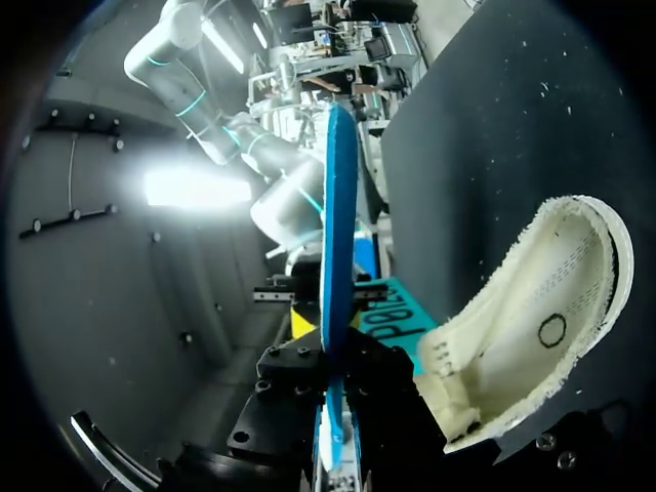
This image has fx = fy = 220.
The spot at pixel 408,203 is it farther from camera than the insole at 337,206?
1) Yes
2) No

1)

